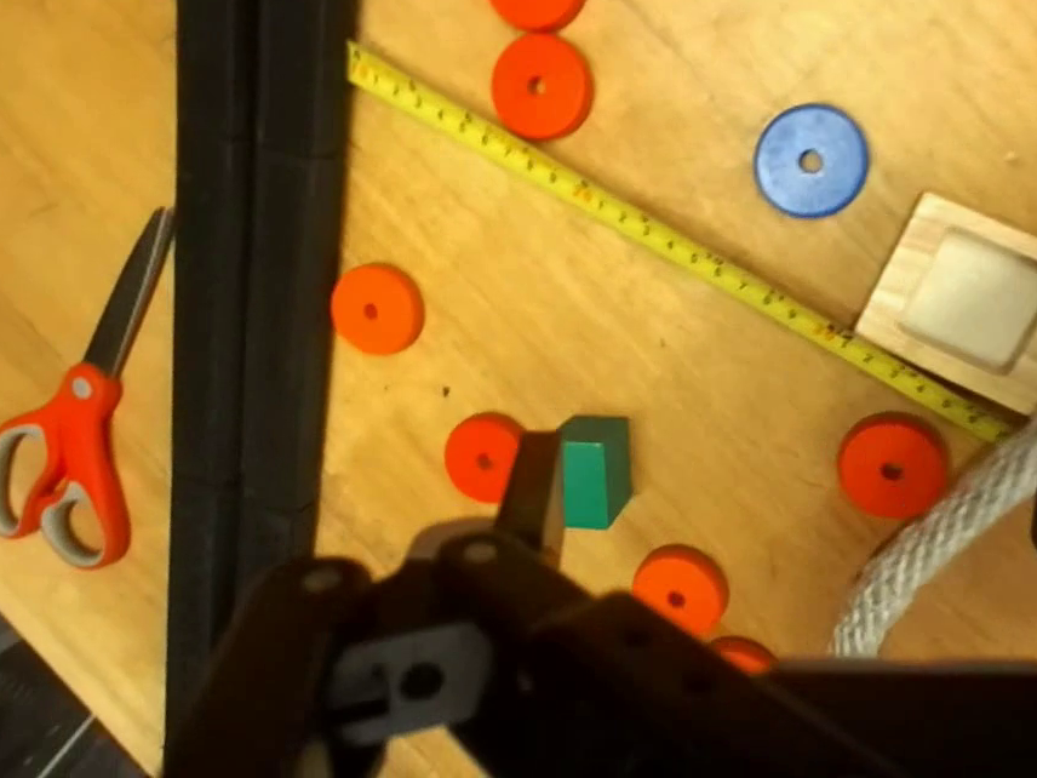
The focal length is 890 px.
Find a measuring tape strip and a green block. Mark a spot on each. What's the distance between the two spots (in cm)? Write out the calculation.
Measuring tape strip: pixel (377, 76), depth ≈ 32.9 cm
Green block: pixel (599, 470), depth ≈ 31.6 cm
Gap across the image ≈ 16.6 cm
Depth gap = 32.9 - 31.6 = 1.3 cm
Straight-line distance = sqrt(gap across the image^2 + depth gap^2) = sqrt(16.6^2 + 1.3^2) = 16.7 cm
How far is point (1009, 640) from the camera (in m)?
0.32
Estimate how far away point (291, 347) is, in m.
0.36
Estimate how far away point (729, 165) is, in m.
0.31
